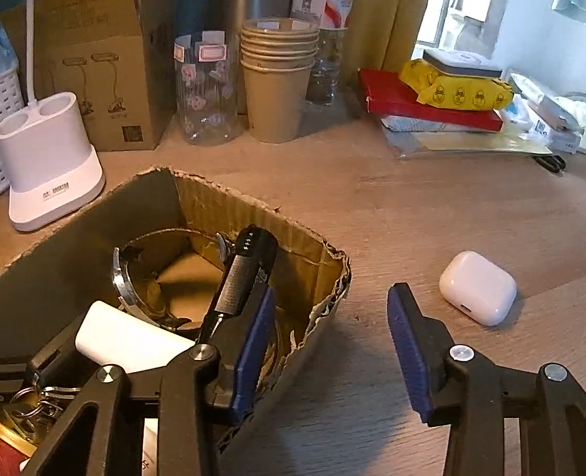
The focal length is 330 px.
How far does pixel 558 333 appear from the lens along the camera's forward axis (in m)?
0.172

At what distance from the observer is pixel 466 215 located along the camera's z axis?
0.256 metres

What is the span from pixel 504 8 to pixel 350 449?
2.424 m

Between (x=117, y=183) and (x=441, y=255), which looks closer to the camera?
(x=441, y=255)

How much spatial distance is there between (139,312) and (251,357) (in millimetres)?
91

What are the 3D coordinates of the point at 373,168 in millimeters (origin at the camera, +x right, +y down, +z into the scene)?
(76, -66, 298)

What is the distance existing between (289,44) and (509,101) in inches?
11.25

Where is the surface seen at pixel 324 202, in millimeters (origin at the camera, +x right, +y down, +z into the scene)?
(25, -29, 262)

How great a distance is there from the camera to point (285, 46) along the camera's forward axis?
0.239 metres

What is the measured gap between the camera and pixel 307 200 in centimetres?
26.2

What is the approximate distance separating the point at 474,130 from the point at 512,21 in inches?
82.55

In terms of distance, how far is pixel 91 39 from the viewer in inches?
8.08

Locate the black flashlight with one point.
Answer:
(246,277)

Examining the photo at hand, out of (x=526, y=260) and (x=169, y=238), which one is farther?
(x=526, y=260)

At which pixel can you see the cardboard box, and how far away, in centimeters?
(304, 240), 14.3 centimeters

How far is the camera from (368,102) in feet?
1.073

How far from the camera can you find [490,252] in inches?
8.93

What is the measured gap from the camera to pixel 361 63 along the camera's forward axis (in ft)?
1.247

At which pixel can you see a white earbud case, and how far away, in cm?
[478, 288], 17.8 cm

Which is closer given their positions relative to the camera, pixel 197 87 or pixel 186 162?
pixel 197 87

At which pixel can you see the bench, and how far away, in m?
[520,198], 0.274 m
